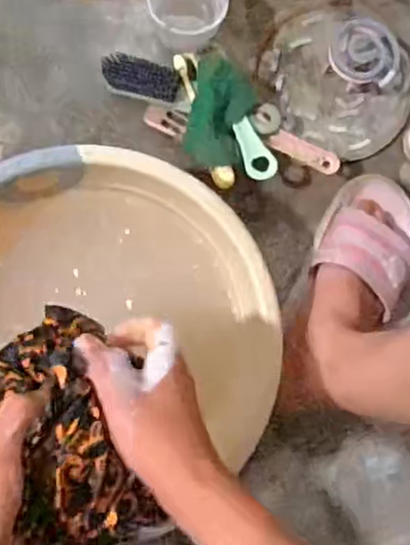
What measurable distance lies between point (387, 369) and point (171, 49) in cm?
39.0

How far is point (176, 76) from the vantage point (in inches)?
25.85

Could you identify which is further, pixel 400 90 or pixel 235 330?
pixel 400 90

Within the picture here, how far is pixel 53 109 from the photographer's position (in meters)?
0.678

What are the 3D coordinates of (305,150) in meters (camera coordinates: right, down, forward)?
(0.099, -0.121, 0.659)

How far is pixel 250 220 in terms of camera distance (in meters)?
0.683

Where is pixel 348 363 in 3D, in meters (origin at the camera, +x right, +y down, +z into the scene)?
(0.114, 0.071, 0.547)

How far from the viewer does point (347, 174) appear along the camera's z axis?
0.704 meters

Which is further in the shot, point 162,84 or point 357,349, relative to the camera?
point 162,84

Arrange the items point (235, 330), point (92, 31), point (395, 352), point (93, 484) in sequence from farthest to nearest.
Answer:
1. point (92, 31)
2. point (235, 330)
3. point (395, 352)
4. point (93, 484)

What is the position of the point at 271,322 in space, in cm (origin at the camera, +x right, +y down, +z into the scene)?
(5.6, 4.1, 57.2)

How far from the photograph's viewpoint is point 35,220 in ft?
2.028

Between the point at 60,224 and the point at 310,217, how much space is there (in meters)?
0.257

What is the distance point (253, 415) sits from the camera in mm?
586

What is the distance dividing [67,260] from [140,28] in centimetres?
25.4

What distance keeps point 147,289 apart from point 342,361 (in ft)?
0.613

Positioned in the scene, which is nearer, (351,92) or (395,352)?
(395,352)

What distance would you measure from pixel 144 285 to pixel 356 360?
0.202 metres

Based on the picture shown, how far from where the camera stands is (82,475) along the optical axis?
40.6 centimetres

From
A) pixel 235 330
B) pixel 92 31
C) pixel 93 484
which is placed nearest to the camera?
pixel 93 484

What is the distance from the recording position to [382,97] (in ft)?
2.325

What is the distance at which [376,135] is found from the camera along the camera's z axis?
0.702 metres
